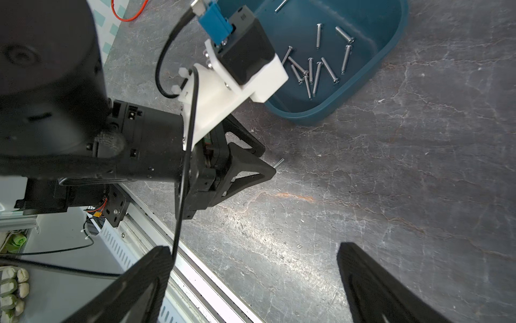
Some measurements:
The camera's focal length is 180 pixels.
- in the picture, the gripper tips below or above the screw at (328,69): Below.
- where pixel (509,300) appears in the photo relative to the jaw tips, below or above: Below.
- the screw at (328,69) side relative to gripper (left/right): Right.
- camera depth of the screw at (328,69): 251 mm.
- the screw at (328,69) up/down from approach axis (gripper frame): Up 77 mm.
